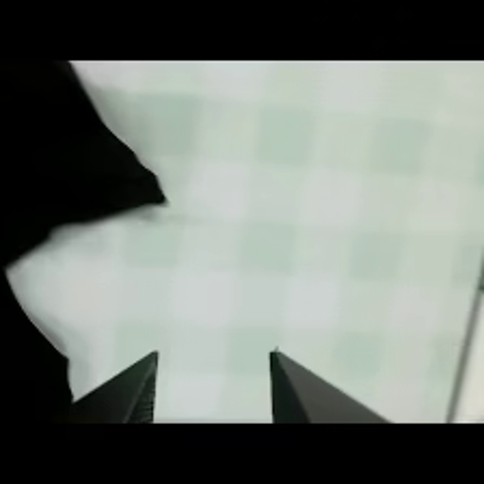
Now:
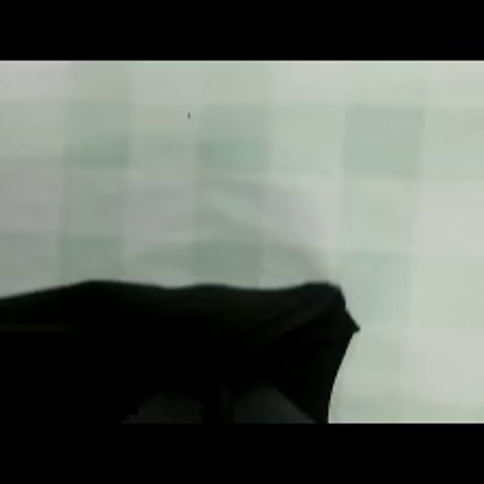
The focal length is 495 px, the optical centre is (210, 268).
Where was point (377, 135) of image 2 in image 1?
out of view
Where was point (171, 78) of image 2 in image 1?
out of view
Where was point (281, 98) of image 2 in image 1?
out of view
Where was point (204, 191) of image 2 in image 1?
out of view
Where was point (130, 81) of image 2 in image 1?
out of view
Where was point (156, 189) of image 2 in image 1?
out of view
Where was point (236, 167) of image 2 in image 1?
out of view
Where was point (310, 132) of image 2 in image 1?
out of view
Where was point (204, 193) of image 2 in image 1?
out of view
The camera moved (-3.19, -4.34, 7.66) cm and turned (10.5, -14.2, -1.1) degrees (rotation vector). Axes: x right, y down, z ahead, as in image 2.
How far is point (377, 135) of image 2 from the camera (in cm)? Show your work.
In image 1: out of view, so can't triangulate
Depth: about 25.3 cm
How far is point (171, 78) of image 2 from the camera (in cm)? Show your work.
In image 1: out of view, so can't triangulate
Depth: about 26.8 cm
